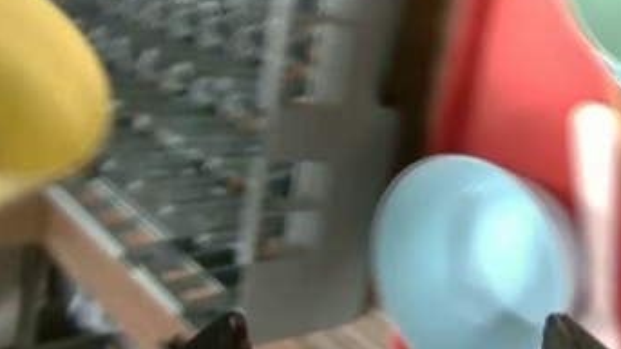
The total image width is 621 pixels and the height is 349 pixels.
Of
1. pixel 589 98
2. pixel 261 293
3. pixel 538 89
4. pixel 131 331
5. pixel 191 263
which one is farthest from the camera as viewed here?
pixel 131 331

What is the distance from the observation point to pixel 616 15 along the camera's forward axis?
246 mm

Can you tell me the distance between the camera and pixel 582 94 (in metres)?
0.28

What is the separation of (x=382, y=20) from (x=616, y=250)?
0.19 meters

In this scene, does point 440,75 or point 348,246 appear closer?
point 440,75

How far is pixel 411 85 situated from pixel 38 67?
0.21 m

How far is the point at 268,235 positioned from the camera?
357 mm

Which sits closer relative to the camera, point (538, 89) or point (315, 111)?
point (538, 89)

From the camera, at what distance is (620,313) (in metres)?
0.28

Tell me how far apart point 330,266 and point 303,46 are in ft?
0.49

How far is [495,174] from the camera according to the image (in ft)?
1.02

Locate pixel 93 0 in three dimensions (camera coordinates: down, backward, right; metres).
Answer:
(-0.194, -0.676, -0.238)

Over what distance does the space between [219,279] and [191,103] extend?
0.17 meters

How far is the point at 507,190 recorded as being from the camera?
322mm

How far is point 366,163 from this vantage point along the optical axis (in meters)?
0.38

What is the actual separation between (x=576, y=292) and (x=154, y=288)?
0.30 m

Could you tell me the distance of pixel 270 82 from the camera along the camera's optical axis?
0.33 metres

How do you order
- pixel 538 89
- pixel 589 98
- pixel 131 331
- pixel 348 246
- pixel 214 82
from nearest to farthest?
1. pixel 589 98
2. pixel 538 89
3. pixel 348 246
4. pixel 214 82
5. pixel 131 331

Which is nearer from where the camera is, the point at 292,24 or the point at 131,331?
the point at 292,24

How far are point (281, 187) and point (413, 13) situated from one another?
0.14 meters

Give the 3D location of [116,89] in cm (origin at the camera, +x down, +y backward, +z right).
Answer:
(-9.1, -64.7, -20.1)

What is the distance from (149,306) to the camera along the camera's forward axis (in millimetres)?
680

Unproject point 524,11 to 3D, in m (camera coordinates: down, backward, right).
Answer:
(-0.090, -0.306, 0.118)
